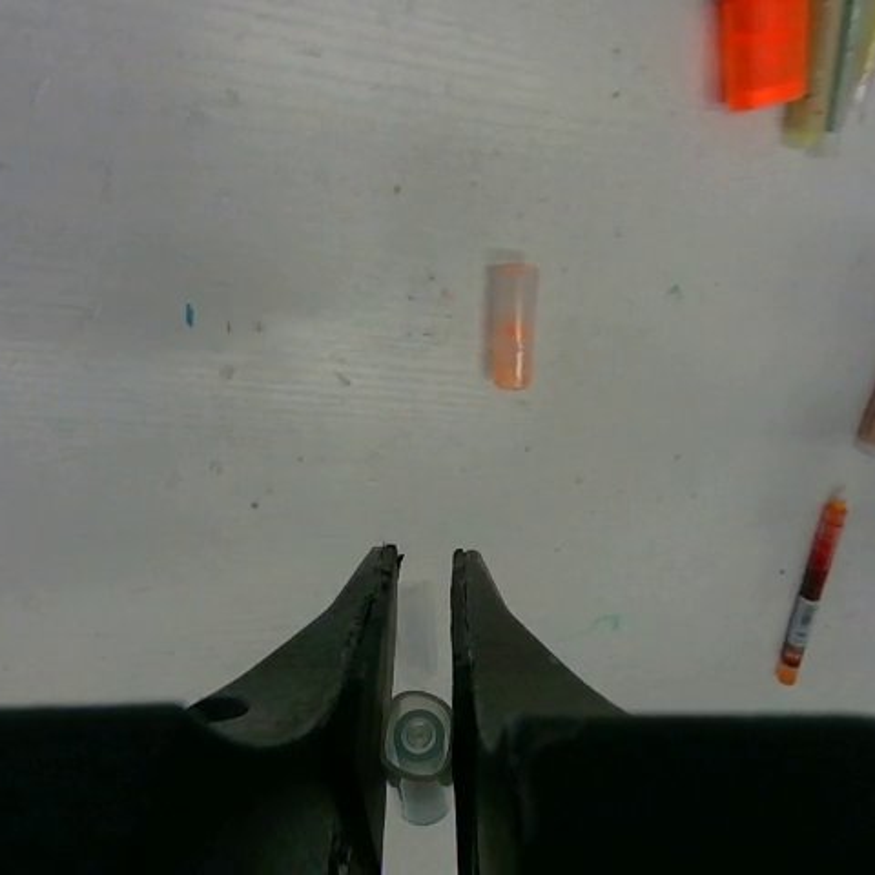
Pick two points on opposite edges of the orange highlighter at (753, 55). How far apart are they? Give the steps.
Real size ≈ 2.6 cm
Edges: (720, 55), (808, 55)
Apparent size = 808 − 720 = 88 px
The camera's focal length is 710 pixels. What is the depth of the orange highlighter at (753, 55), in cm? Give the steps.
Depth = focal length × real size / apparent size = 710 × 2.6 / 88 = 21.0 cm
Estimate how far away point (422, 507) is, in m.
0.25
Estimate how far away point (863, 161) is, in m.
0.25
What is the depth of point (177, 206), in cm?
18.1
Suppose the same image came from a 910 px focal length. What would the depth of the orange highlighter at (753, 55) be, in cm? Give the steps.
Depth = focal length × real size / apparent size = 910 × 2.6 / 88 = 26.9 cm
